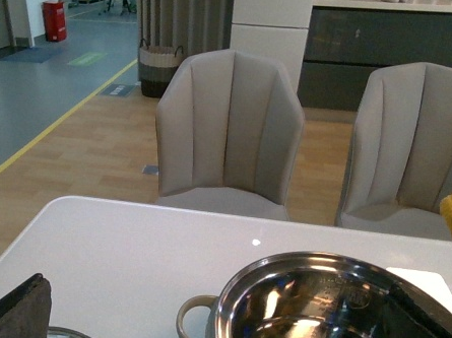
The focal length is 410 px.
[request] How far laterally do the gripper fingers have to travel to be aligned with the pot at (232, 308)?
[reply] right: 4.5 centimeters
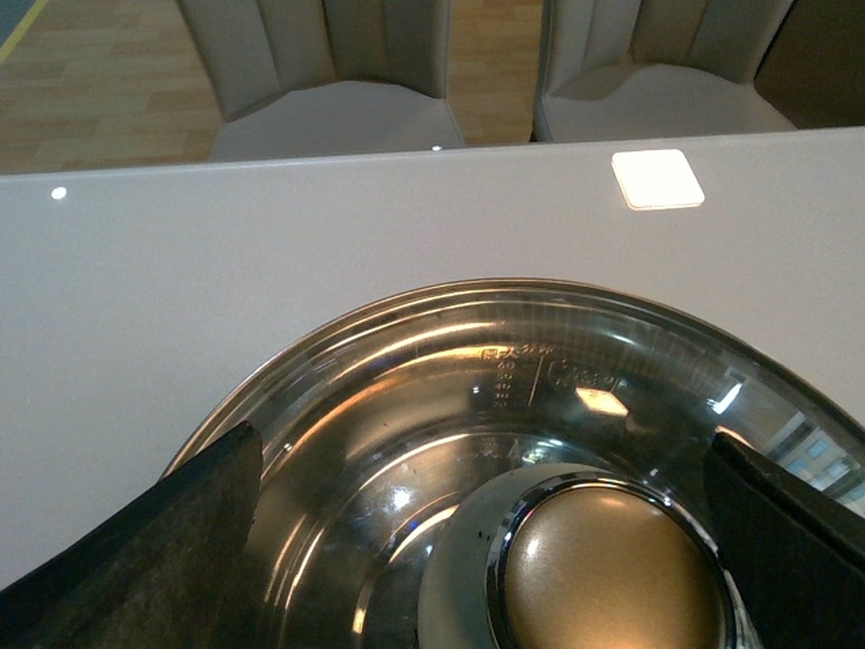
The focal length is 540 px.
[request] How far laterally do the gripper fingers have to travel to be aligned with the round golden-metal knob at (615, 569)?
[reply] right: 2.3 centimeters
